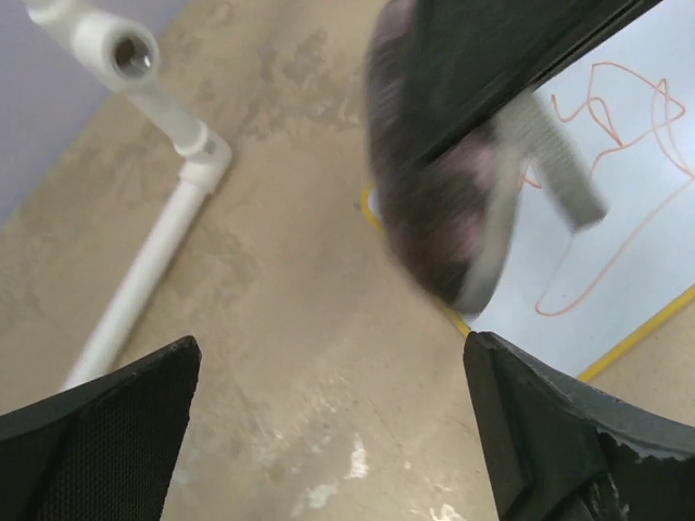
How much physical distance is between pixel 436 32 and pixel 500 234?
0.157 feet

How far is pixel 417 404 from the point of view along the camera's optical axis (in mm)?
319

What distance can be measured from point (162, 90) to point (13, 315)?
0.946ft

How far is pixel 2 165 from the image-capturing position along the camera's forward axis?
0.483 meters

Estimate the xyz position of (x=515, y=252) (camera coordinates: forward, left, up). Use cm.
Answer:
(32.7, -11.9, 0.6)

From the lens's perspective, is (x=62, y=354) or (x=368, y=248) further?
(x=62, y=354)

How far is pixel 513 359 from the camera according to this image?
0.374 feet

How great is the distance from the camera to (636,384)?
0.922 feet

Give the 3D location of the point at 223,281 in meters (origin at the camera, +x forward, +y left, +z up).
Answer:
(0.398, 0.105, -0.018)

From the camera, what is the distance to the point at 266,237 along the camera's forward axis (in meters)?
0.399

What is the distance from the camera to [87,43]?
0.896ft

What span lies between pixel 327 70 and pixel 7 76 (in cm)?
30.2

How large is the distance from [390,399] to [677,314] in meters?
0.194

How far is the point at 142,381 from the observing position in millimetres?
108

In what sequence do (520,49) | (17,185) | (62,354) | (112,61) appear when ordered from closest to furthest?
(520,49) → (112,61) → (62,354) → (17,185)

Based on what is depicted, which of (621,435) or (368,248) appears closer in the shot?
(621,435)

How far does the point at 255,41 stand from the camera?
47.2 cm
